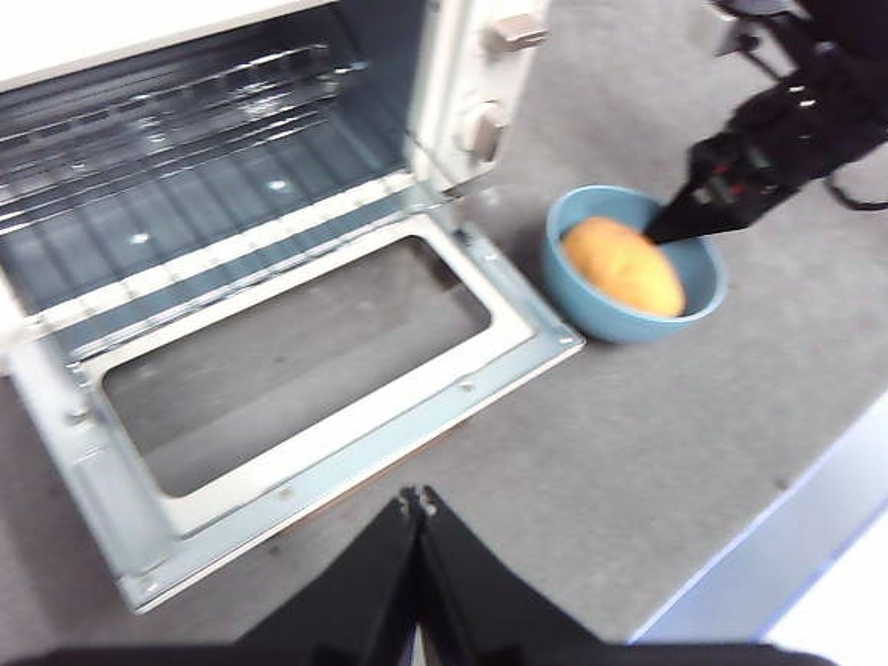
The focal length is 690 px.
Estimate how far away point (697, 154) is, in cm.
44.3
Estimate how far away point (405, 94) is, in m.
0.415
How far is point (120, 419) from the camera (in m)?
0.410
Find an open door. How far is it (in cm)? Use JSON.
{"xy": [513, 346], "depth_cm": 42.7}
